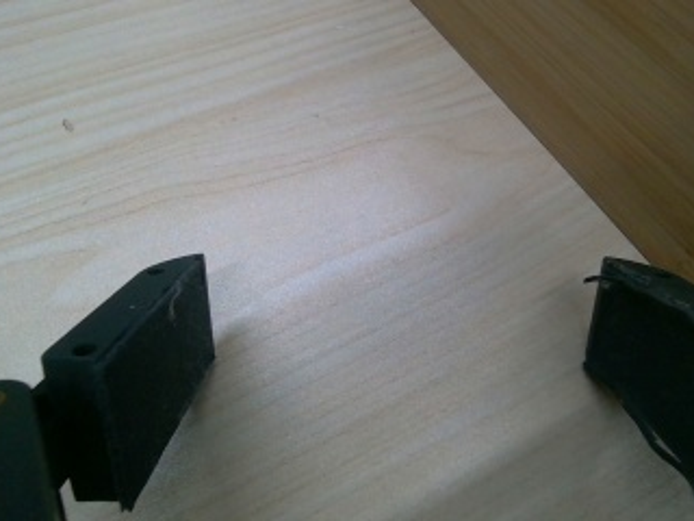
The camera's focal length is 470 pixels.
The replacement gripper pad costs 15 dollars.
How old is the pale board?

Can't tell from the photo

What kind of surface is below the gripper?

A pale, wood-grained surface

what is distance of the spot at [662, 120] to the camera
Answer in cm. Answer in a sentence.

I'd estimate 9.0 cm.

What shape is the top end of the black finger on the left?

Tapered, like a wedge

Camera distance of the spot at pixel [29, 155]? Answer in cm. Tell me briefly.

Looks like 12.9 cm.

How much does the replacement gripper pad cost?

The replacement gripper pad costs 15 dollars.

